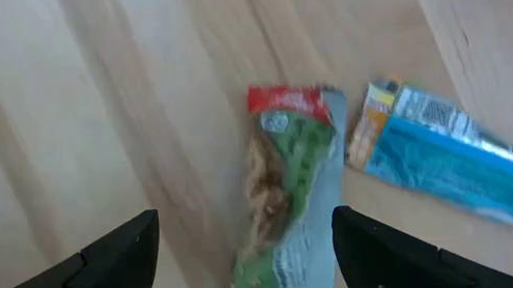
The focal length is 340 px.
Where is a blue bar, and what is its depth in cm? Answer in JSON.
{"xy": [448, 151], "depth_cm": 12.9}
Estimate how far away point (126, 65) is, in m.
0.137
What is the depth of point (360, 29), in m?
0.142
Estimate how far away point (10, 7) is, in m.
0.134
